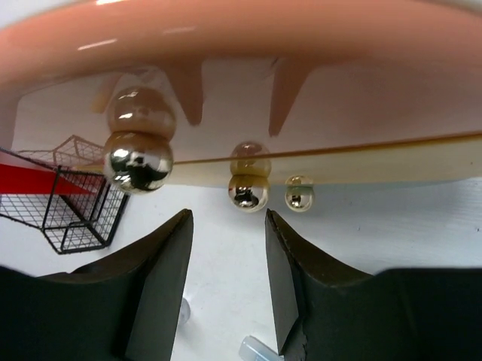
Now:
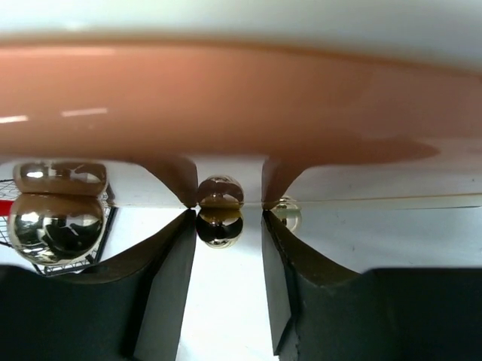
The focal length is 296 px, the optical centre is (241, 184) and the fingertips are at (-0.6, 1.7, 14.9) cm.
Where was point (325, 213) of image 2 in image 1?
[335, 196]
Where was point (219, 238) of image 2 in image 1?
[248, 200]
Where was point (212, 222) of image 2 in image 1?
[242, 187]
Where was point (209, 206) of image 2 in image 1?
[240, 172]
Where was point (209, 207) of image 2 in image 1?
[240, 174]
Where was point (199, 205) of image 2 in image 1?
[231, 171]
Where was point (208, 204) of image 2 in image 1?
[240, 170]
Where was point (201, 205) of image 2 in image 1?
[233, 171]
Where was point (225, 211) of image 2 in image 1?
[254, 177]
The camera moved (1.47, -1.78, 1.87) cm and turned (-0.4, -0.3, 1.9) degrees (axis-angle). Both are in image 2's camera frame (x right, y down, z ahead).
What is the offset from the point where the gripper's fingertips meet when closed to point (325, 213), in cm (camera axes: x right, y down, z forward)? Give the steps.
Same point in image 1: (335, 196)
Lens distortion: small
Corrected for the turn = (335, 196) rotated by (0.4, 0.3, -1.9) degrees = (337, 191)
Shift in y = 191 - 213 = -22 px
Pixels from centre = 191 - 184 = 7 px
Depth = (focal length * move down - pixels from centre * move ahead) / shift = (296 * (-1.78) - 7 * 1.87) / (-22) = (-526.88 - 13.09) / (-22) = -539.97 / (-22) = 24.5 cm
Right of the camera = (x - centre x) * depth / focal length = (325 - 241) * 24.5 / 296 = 7.0 cm
Down from the camera = (y - centre y) * depth / focal length = (213 - 184) * 24.5 / 296 = 2.4 cm
Offset = (right, down, depth) - fingertips = (7.0, 2.4, 24.5) - (-0.6, 1.7, 14.9) = (7.6, 0.7, 9.6) cm
Between the fingers? no
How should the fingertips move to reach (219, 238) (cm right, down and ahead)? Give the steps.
Same point in image 1: (248, 200)
Lens distortion: small
Corrected for the turn = (248, 200) rotated by (0.4, 0.3, -1.9) degrees = (250, 198)
Shift in y = 198 - 238 = -40 px
Pixels from centre = 198 - 184 = 14 px
Depth = (focal length * move down - pixels from centre * move ahead) / shift = (296 * (-1.78) - 14 * 1.87) / (-40) = (-526.88 - 26.18) / (-40) = -553.06 / (-40) = 13.8 cm
Right of the camera = (x - centre x) * depth / focal length = (219 - 241) * 13.8 / 296 = -1.0 cm
Down from the camera = (y - centre y) * depth / focal length = (238 - 184) * 13.8 / 296 = 2.5 cm
Offset = (right, down, depth) - fingertips = (-1.0, 2.5, 13.8) - (-0.6, 1.7, 14.9) = (-0.4, 0.8, -1.1) cm
Between the fingers? yes
